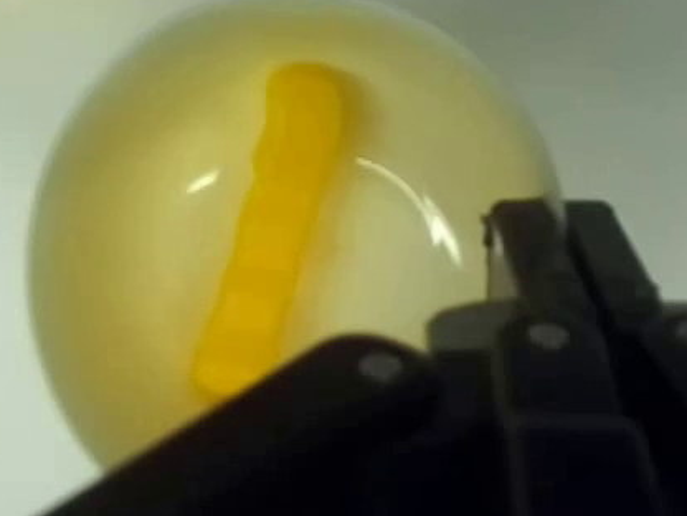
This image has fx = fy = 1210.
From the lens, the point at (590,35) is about 0.225 meters away.
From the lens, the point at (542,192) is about 0.182 meters away.
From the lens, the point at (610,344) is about 0.135 meters away.
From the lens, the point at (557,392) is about 0.118 meters away.
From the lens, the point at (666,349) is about 0.128 meters away.
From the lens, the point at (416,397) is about 0.121 meters away.
